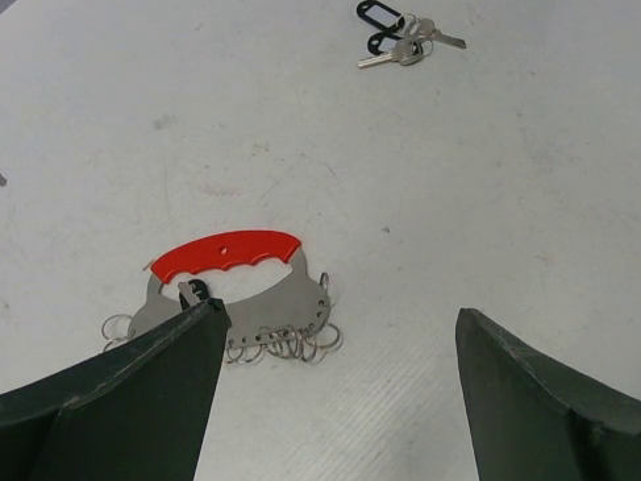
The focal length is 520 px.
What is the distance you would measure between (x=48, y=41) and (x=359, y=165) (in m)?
0.357

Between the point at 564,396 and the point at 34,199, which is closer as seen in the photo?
the point at 564,396

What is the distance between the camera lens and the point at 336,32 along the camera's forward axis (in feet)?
1.470

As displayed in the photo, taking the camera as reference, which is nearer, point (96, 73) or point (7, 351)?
point (7, 351)

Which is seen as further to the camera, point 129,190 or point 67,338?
point 129,190

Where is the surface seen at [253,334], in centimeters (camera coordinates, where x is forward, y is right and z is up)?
(36.4, -4.6, -6.5)

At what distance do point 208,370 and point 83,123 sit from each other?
1.352 feet

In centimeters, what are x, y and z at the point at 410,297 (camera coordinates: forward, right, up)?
(34.8, 6.1, -3.9)

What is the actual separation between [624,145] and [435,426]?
23.3 cm

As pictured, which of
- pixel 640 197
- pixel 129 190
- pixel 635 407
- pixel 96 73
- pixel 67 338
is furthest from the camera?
pixel 96 73

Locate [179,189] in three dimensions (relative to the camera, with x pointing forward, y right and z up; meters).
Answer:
(0.427, -0.113, 0.041)

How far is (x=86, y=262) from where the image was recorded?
424 mm

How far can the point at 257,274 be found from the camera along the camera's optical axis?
1.253 feet

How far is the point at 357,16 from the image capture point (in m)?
0.449

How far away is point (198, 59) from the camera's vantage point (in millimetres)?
474

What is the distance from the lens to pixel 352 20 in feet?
1.473

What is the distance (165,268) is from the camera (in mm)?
401

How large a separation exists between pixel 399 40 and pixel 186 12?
211 mm

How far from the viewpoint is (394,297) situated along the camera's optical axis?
0.351 meters

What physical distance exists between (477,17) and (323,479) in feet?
1.206

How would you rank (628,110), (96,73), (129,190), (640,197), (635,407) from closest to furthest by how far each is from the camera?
(635,407)
(640,197)
(628,110)
(129,190)
(96,73)

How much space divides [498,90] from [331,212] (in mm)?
158

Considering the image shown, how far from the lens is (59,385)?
3.47 inches
